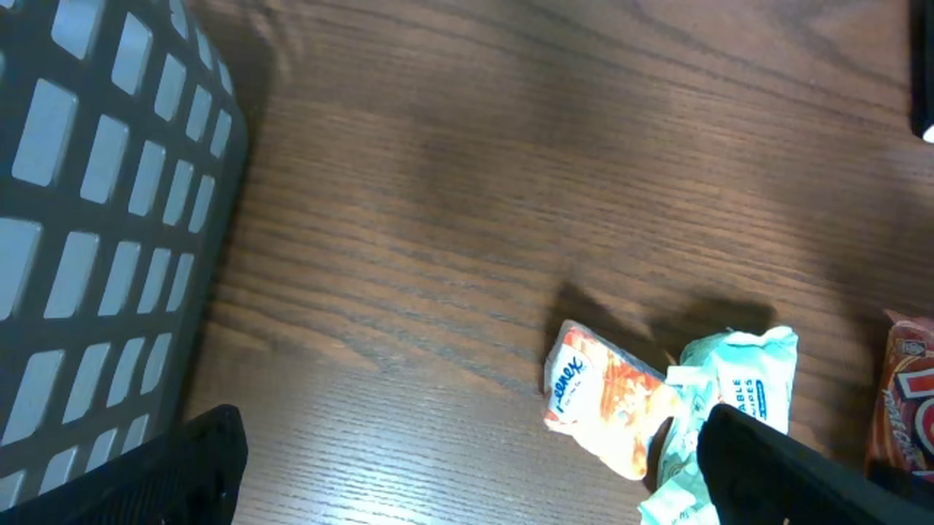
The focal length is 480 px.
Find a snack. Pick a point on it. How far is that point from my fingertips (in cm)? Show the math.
Where the fingertips would meet: pixel (466, 431), depth ≈ 9.5 cm
Snack: pixel (610, 400), depth ≈ 21.5 cm
Ahead = object depth - fingertip depth = 21.5 - 9.5 = 12.0 cm
Right of the fingertips ≈ 6.4 cm
Down from the fingertips ≈ 2.9 cm
Distance = √(ahead² + right² + down²) = √(12.0² + 6.4² + 2.9²) = 13.9 cm
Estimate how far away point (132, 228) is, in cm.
16.8
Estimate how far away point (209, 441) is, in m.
0.084
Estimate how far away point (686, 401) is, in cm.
22.1
